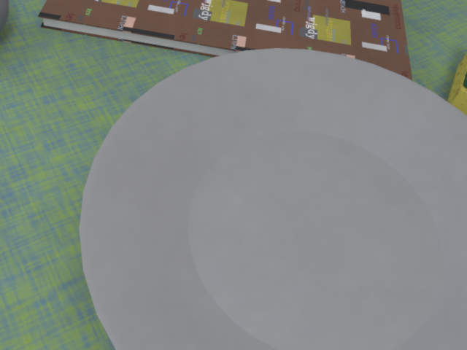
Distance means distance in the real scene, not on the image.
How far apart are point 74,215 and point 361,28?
237mm

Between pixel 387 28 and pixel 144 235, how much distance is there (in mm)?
239

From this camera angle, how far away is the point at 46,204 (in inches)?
10.10

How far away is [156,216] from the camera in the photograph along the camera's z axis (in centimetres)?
25.0

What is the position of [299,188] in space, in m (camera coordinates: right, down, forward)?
(0.036, 0.007, 0.277)

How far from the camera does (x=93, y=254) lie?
0.717 ft

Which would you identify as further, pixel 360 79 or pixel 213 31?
pixel 213 31

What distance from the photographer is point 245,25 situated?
345 mm

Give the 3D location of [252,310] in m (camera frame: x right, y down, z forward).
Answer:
(0.009, 0.063, 0.233)

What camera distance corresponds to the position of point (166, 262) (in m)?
0.237

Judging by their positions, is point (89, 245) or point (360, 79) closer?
point (89, 245)

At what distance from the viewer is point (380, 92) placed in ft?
1.014

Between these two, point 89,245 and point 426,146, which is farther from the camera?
point 426,146

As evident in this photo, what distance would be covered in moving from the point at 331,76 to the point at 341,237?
0.347 feet

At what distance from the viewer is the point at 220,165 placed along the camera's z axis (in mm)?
280

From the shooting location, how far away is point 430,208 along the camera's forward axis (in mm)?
280

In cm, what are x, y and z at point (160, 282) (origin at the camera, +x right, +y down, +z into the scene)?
(-3.3, 4.9, 22.8)

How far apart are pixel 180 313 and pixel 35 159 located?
0.393ft

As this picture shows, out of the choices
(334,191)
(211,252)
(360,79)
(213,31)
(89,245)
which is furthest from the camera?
(213,31)

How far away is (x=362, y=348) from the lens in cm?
22.9

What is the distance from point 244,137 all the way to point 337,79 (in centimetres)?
7.1

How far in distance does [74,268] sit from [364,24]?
260mm

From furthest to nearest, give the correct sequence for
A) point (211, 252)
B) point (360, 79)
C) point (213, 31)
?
point (213, 31) > point (360, 79) > point (211, 252)
